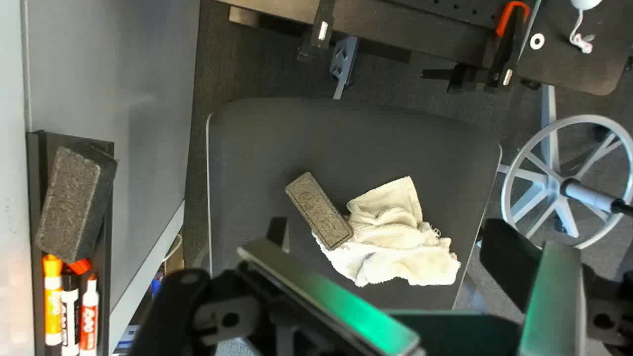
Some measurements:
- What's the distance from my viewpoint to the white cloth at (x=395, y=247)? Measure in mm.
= 625
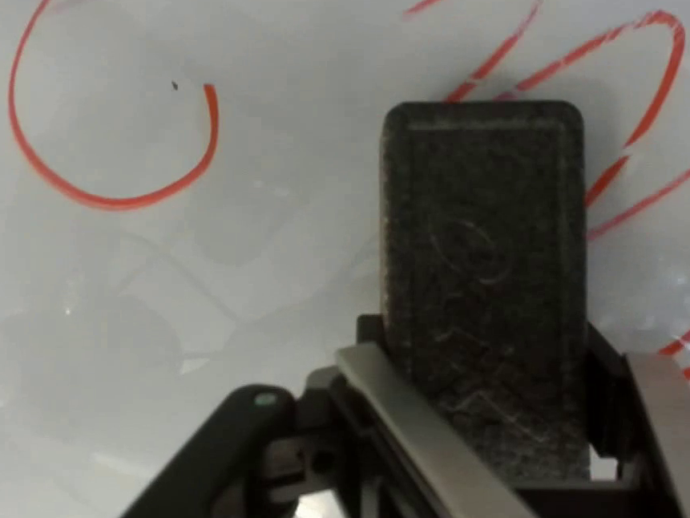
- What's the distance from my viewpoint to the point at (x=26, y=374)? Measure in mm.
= 217
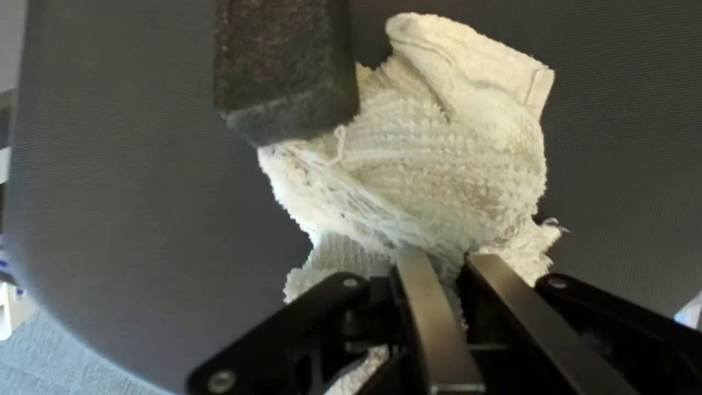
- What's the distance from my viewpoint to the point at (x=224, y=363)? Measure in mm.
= 85
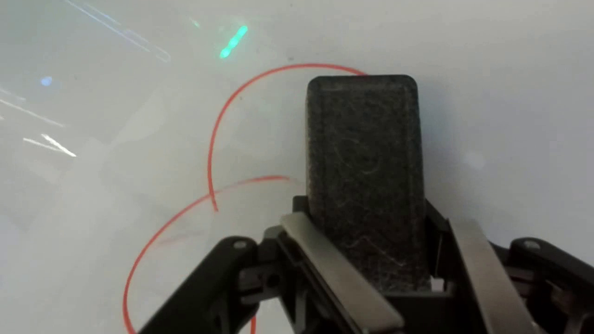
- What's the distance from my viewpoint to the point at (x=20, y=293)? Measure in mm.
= 216
